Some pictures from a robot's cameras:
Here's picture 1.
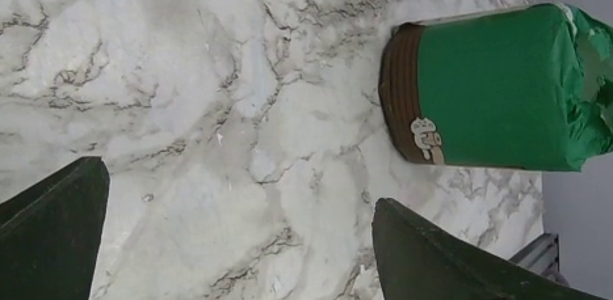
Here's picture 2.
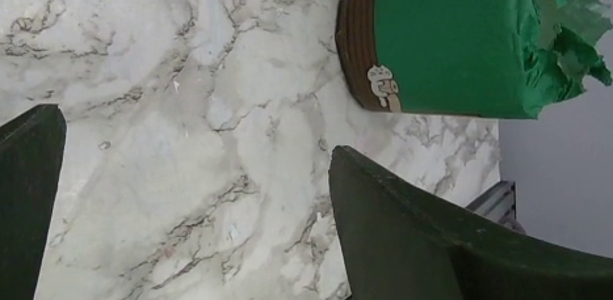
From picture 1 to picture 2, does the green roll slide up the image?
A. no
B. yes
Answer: B
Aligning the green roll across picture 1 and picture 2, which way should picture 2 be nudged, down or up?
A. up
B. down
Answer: B
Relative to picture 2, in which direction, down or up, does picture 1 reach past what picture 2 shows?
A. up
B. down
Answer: A
